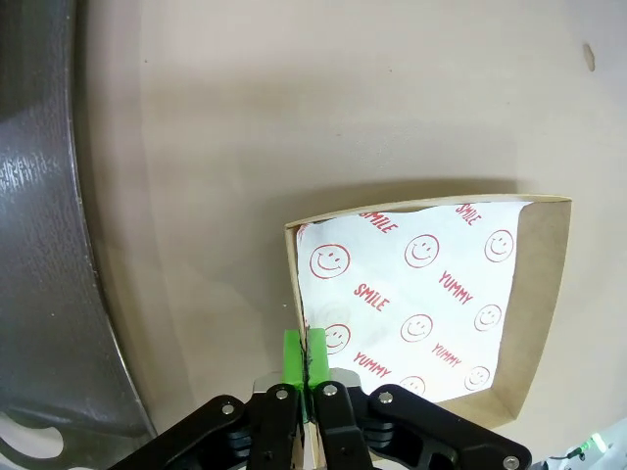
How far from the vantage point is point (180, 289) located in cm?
16.3

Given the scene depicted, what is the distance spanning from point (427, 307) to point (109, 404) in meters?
0.20

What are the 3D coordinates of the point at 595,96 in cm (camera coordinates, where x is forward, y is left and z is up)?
(14.4, -16.1, 8.2)

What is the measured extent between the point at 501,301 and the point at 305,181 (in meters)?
0.12

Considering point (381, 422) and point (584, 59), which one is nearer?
point (381, 422)

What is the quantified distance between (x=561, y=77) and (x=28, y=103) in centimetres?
26.9

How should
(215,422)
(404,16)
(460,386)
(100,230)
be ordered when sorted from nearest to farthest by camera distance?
(215,422) < (404,16) < (100,230) < (460,386)

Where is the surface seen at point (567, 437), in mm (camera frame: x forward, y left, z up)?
(247, -255, -197)

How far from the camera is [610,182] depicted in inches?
6.35

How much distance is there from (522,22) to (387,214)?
12.3cm

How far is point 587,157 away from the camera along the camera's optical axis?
0.509 feet

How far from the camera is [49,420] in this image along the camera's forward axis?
0.617ft

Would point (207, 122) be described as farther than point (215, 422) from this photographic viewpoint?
Yes

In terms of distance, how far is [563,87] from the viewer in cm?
14.2

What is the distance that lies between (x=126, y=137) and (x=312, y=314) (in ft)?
0.38

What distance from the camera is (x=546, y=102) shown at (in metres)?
0.14

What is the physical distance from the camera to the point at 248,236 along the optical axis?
0.16m

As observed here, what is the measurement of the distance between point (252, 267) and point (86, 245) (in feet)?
0.27

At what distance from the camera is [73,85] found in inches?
4.96

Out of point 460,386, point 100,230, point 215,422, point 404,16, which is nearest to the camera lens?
point 215,422

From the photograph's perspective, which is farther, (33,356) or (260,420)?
(33,356)

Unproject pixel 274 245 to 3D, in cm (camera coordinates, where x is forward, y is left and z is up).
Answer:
(15.9, 1.7, -0.2)

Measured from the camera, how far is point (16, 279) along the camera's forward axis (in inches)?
5.91
